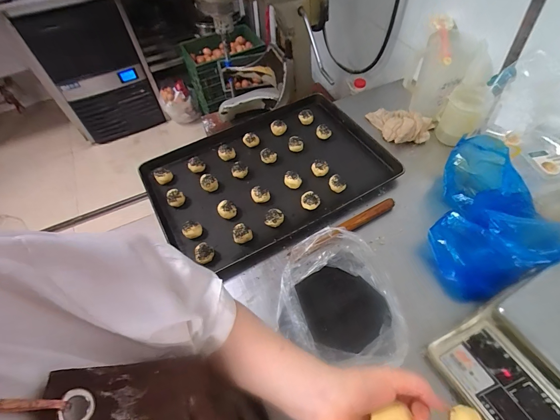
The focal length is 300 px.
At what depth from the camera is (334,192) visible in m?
0.759

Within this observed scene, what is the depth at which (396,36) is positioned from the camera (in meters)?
1.063

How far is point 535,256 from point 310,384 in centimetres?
50.3

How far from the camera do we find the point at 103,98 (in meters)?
1.682

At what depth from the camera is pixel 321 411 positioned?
275 millimetres

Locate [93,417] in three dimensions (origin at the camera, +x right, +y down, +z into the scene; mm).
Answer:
(-119, 132, 191)

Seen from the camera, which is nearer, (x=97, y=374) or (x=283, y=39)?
(x=97, y=374)

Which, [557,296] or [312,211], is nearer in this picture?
[557,296]

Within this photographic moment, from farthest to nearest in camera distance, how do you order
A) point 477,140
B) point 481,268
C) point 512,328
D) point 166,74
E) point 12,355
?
point 166,74 > point 477,140 > point 481,268 > point 512,328 > point 12,355

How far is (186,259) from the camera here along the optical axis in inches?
13.96

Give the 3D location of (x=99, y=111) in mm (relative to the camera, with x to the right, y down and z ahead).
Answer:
(-1061, -580, 1773)

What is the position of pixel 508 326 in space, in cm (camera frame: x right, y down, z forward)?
(35.4, 18.0, 46.6)

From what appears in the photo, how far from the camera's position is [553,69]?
0.630m

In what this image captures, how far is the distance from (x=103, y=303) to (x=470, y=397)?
561 millimetres

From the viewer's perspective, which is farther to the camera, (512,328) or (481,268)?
(481,268)

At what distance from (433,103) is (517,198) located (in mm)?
432

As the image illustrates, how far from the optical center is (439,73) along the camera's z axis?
84.6 cm

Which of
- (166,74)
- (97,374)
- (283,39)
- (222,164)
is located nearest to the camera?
(97,374)

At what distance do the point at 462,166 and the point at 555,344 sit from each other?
0.399m

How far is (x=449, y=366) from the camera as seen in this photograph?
50.5cm

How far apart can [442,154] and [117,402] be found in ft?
3.096

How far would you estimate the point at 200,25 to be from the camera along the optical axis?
167.9 centimetres

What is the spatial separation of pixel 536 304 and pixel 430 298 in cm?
18.9
